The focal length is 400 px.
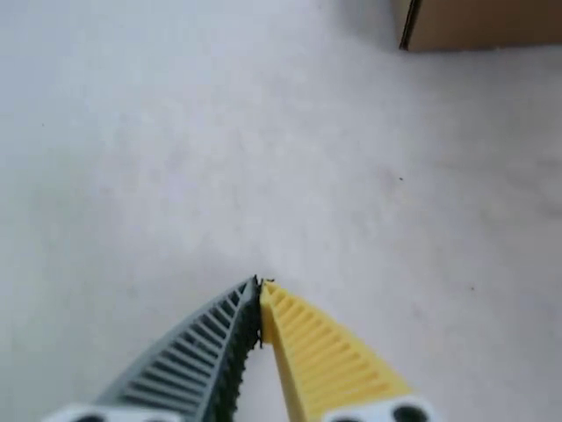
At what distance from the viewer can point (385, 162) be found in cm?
18.2

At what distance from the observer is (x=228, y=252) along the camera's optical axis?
175mm

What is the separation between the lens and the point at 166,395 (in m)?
0.08

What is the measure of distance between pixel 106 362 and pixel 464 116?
0.19 m

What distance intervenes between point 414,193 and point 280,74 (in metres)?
0.09

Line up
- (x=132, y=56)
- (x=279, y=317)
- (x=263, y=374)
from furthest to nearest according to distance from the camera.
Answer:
(x=132, y=56) > (x=263, y=374) > (x=279, y=317)

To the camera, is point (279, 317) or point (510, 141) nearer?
point (279, 317)

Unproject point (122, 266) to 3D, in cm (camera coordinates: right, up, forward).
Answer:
(-7.1, -2.4, 17.8)

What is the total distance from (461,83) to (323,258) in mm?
109

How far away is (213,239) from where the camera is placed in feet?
0.58

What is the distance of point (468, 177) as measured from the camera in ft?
0.57

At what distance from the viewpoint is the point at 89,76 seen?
0.708ft

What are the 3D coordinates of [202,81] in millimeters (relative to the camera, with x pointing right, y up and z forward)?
(-41, 68, 207)

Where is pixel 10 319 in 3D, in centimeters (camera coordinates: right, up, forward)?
(-12.0, -4.7, 17.5)

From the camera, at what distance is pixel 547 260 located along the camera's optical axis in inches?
6.32

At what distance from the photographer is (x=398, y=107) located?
0.19 m

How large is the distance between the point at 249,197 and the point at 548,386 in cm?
13.9

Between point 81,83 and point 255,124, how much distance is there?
101 millimetres

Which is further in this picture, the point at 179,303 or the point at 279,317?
the point at 179,303

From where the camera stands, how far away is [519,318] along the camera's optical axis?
0.507ft

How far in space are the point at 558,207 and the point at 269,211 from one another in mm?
123

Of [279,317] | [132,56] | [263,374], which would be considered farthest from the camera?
[132,56]
